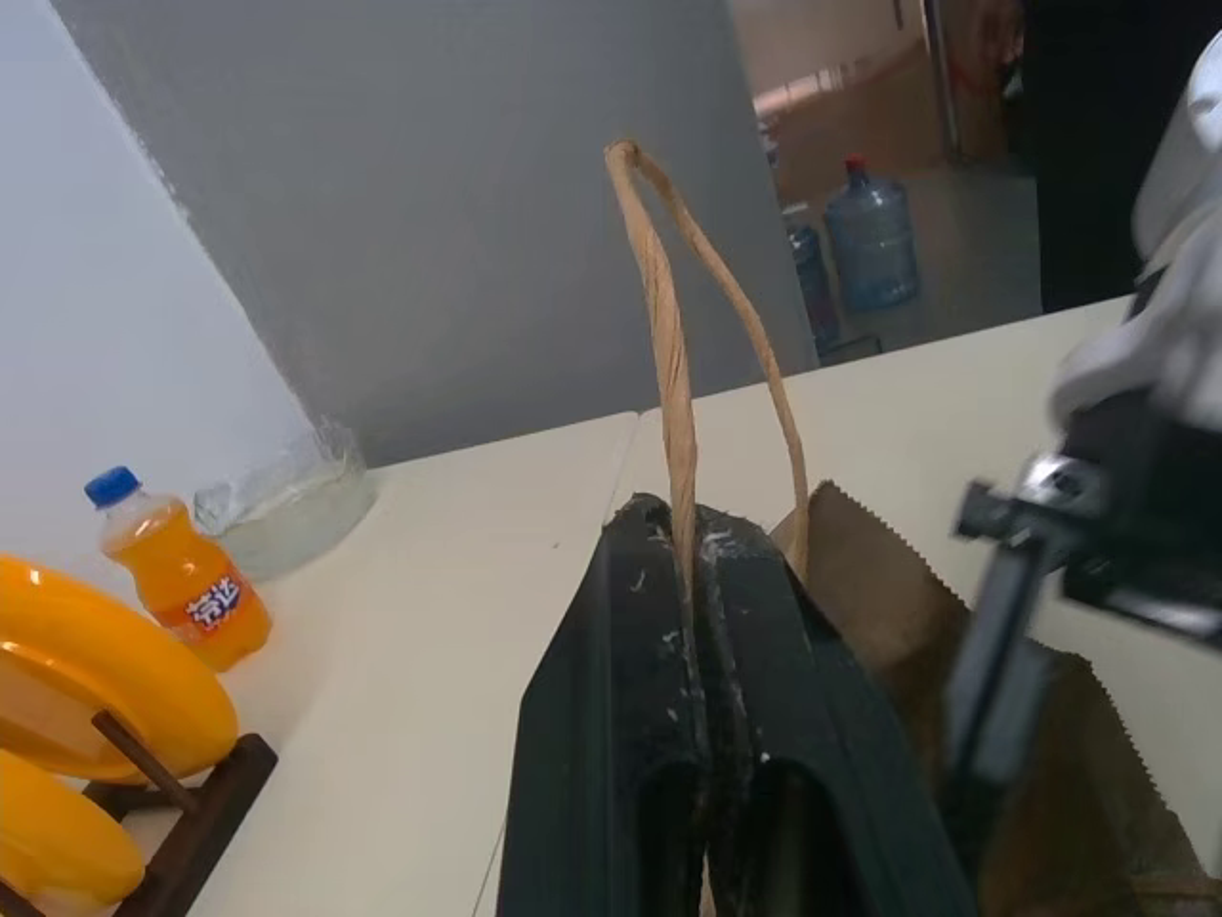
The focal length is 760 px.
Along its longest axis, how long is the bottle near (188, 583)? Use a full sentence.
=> In the real world, the longest dimension of the bottle near (188, 583) is about 0.149 metres.
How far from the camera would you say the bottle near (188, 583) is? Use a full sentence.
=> By my estimate, the bottle near (188, 583) is 0.484 metres from the camera.
